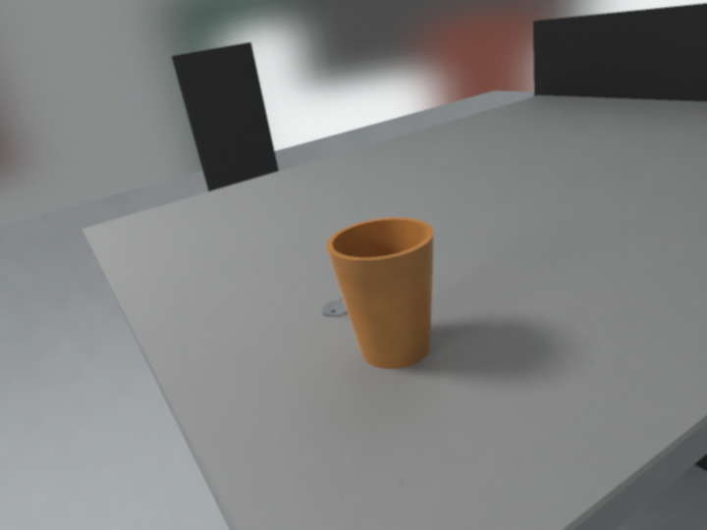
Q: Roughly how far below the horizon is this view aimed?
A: 24 degrees
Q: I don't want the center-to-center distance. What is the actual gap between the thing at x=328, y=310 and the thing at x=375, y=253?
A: 4.5 cm
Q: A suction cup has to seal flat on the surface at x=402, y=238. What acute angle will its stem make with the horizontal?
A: 6 degrees
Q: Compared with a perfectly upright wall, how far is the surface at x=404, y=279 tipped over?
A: 6 degrees
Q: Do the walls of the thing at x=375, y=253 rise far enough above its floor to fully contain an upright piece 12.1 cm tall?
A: no
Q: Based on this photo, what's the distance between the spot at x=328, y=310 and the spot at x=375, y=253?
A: 8.8 cm
